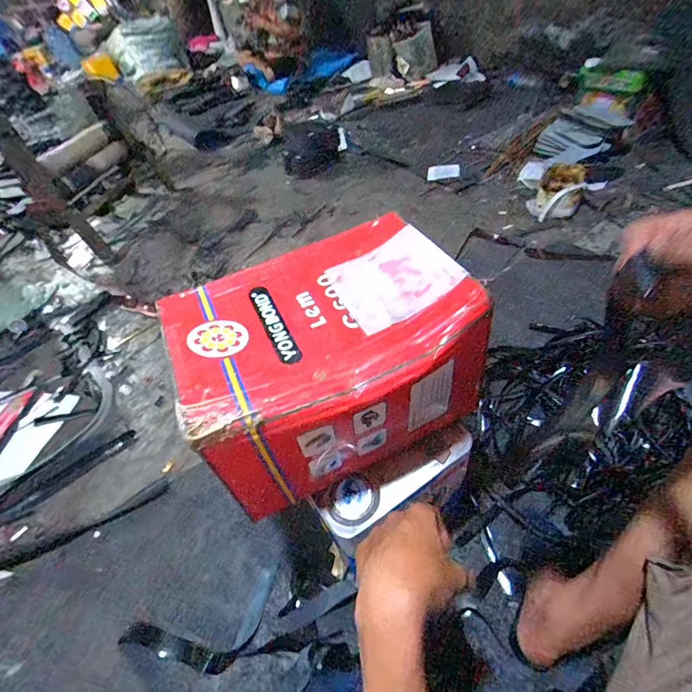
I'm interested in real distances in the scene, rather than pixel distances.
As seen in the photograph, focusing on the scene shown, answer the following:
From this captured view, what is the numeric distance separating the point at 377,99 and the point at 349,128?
0.515 metres

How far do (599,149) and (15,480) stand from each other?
1.874m

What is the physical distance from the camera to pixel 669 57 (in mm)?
1211

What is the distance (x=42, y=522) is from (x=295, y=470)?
27.46 inches

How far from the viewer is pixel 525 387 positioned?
2.805 feet

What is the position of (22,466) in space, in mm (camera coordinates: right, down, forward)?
(-744, 276, 919)

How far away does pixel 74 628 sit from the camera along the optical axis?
68.8 centimetres

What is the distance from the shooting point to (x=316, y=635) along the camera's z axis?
0.636 meters

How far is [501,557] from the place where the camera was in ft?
2.259

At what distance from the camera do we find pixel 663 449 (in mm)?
697

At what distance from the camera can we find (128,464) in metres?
0.894

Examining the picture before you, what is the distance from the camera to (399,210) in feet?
5.040

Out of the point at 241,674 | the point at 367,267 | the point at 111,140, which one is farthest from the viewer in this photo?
the point at 111,140

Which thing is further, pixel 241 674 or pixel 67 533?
pixel 67 533

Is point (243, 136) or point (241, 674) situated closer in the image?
point (241, 674)

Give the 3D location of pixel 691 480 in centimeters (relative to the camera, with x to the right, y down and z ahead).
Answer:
(41.5, 16.1, 47.9)

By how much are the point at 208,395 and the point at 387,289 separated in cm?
24.5

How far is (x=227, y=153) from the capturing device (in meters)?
2.504

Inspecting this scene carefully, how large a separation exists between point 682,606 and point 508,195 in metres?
1.240

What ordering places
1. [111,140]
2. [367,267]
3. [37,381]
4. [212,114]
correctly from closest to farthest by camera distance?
[367,267] < [37,381] < [111,140] < [212,114]

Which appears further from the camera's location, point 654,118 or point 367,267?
point 654,118

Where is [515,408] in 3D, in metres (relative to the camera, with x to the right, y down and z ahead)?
(0.358, 0.132, 0.843)

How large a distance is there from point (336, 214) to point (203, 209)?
2.373 feet
